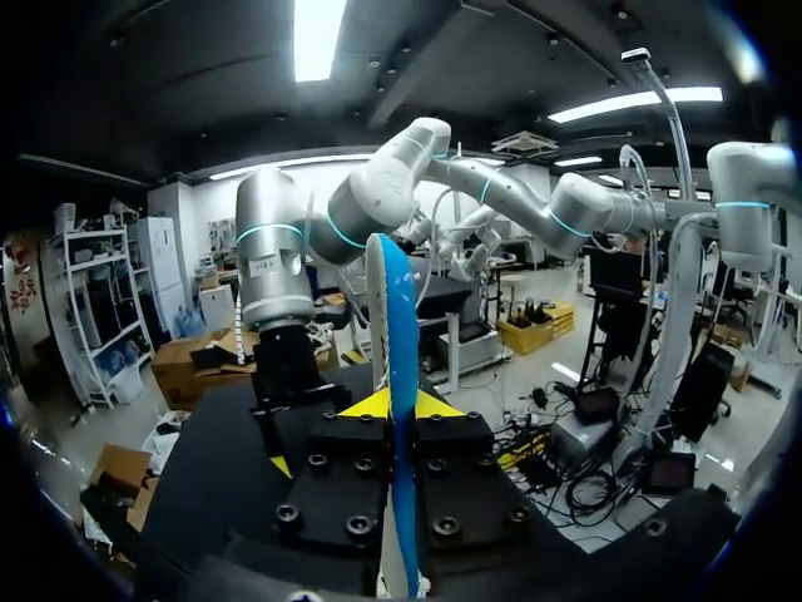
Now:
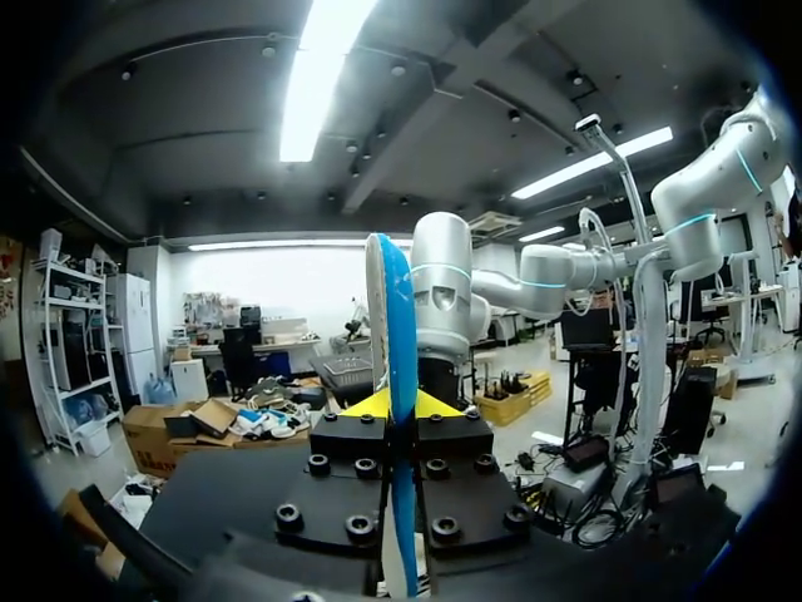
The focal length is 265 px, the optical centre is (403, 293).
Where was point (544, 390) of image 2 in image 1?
[567, 324]
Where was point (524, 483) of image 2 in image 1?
[534, 421]
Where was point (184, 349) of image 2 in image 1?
[212, 277]
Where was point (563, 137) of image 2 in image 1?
[605, 68]
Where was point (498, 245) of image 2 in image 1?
[532, 165]
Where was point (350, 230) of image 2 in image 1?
[378, 143]
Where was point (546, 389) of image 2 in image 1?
[569, 323]
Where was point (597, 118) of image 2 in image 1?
[646, 52]
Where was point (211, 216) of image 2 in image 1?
[229, 144]
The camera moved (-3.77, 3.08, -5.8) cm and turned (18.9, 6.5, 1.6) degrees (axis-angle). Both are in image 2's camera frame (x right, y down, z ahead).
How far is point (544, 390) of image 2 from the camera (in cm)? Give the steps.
Same point in image 1: (567, 324)
Lens distortion: too large to triangulate
Depth ≈ 246.3 cm
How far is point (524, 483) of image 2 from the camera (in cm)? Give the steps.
Same point in image 1: (534, 421)
Lens distortion: too large to triangulate
Depth ≈ 114.2 cm
